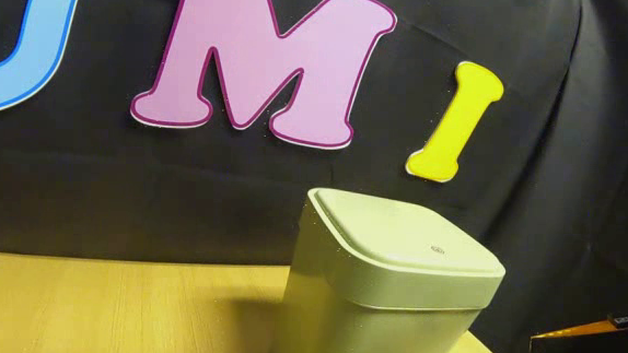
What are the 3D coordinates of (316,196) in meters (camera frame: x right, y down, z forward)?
(0.003, 0.026, 0.406)

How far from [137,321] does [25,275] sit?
23.5 cm

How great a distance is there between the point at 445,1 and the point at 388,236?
1.692 feet

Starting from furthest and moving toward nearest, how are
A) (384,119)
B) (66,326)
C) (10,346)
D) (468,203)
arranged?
(468,203)
(384,119)
(66,326)
(10,346)

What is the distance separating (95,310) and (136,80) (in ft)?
1.261

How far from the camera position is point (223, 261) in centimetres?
60.1

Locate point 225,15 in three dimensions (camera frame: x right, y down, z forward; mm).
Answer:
(-108, -252, 420)

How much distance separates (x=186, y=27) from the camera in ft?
1.338

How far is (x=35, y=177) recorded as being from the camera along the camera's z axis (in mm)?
408

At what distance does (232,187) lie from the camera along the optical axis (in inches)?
21.59

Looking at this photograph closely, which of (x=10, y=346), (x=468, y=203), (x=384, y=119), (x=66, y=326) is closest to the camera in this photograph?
(x=10, y=346)

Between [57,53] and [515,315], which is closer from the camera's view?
[57,53]

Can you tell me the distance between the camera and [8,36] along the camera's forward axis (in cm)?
28.1

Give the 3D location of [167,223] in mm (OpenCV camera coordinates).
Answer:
(-238, 83, 531)

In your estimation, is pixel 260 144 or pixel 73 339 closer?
pixel 73 339

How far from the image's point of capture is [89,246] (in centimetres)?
49.0

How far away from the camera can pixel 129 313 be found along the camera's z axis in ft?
1.412

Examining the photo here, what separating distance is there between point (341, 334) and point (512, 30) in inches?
29.59

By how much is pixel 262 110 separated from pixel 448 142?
368 mm

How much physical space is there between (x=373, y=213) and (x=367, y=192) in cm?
26.0

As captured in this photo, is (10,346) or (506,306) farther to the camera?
(506,306)

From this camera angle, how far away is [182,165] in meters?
0.500

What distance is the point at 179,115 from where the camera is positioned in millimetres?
460
